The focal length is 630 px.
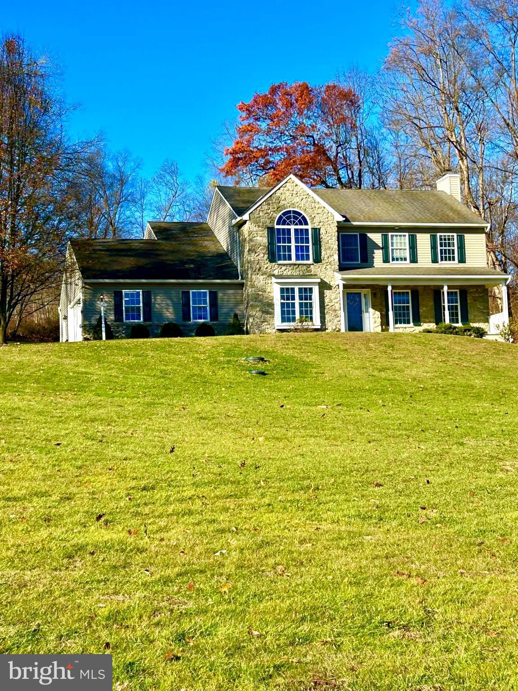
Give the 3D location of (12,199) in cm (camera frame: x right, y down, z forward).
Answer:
(-897, -530, 2280)

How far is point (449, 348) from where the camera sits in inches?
865

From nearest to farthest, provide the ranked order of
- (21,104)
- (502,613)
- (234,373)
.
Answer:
1. (502,613)
2. (234,373)
3. (21,104)

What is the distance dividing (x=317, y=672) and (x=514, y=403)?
42.3ft

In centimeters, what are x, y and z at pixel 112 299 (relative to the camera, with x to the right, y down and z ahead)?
(-599, -189, 2562)

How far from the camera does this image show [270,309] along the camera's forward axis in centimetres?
2644

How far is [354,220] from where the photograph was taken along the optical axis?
28562 mm

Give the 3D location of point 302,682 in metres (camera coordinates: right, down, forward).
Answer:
(0.25, 1.88, 3.50)

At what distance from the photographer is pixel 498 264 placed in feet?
125

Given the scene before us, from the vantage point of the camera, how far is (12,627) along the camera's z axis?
4070 millimetres

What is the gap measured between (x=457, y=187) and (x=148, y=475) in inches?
1169

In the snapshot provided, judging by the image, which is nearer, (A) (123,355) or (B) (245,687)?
(B) (245,687)

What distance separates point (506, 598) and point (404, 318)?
2428 centimetres

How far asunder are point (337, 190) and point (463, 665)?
1195 inches

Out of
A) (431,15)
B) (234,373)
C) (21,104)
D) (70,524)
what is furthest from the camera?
(431,15)

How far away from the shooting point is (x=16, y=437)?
378 inches

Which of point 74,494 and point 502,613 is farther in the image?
point 74,494

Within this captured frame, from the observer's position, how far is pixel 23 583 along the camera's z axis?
190 inches

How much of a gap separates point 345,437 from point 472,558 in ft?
18.3

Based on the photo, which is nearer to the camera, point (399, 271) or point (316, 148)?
point (399, 271)

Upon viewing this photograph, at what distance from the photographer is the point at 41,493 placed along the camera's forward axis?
23.3ft

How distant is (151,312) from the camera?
26.0 m

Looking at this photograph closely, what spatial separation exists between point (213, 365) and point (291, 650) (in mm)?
14065
